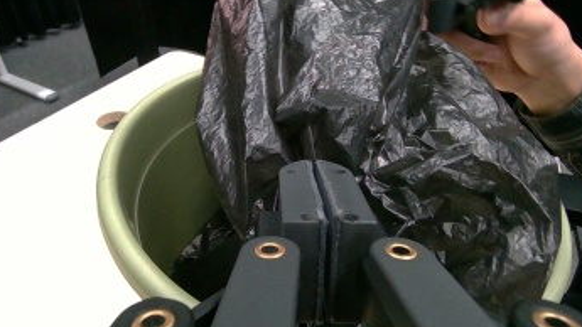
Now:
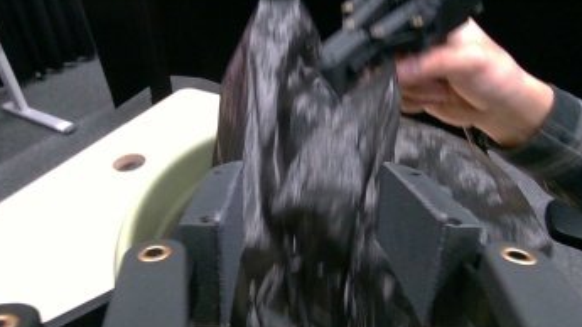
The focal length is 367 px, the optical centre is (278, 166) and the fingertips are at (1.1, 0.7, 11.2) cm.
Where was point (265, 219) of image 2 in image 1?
[274, 122]
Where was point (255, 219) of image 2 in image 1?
[263, 120]
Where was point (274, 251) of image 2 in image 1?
[284, 155]
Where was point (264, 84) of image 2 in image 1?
out of view
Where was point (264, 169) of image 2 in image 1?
[265, 73]
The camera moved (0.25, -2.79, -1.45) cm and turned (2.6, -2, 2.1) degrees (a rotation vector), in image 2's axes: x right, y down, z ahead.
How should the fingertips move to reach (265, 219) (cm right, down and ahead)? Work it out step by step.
In image 1: (274, 122)
Lens distortion: small
With the camera's turn undone = (274, 122) rotated by (-2.6, 2, -2.1) degrees = (286, 139)
Parallax in y = 139 - 219 = -80 px
Pixels from centre = 139 - 166 = -27 px
Depth = (focal length * move down - pixels from centre * move ahead) / parallax = (367 * (-2.79) - (-27) * (-1.45)) / (-80) = (-1023.93 - 39.15) / (-80) = -1063.08 / (-80) = 13.3 cm
Right of the camera = (x - centre x) * depth / focal length = (265 - 278) * 13.3 / 367 = -0.5 cm
Down from the camera = (y - centre y) * depth / focal length = (219 - 166) * 13.3 / 367 = 1.9 cm
From the fingertips = (right, down, depth) - fingertips = (-0.5, 1.9, 13.3) - (1.1, 0.7, 11.2) = (-1.6, 1.2, 2.1) cm
If I closed now, would that point be between the fingertips? no
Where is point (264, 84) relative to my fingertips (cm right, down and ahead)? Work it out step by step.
In image 1: out of view, so can't triangulate
Depth: about 16.6 cm
Right of the camera = (x - centre x) * depth / focal length = (264 - 278) * 16.6 / 367 = -0.6 cm
Down from the camera = (y - centre y) * depth / focal length = (84 - 166) * 16.6 / 367 = -3.7 cm
From the fingertips = (right, down, depth) - fingertips = (-0.6, -3.7, 16.6) - (1.1, 0.7, 11.2) = (-1.7, -4.4, 5.4) cm
If I closed now, would that point be between the fingertips? no
